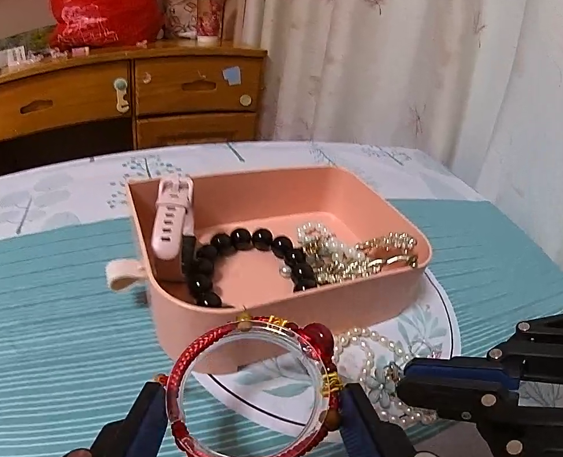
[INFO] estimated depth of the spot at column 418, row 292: 25.3 cm
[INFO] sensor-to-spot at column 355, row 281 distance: 17.8 cm
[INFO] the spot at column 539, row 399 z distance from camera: 18.3 cm
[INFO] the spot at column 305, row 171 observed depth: 28.7 cm
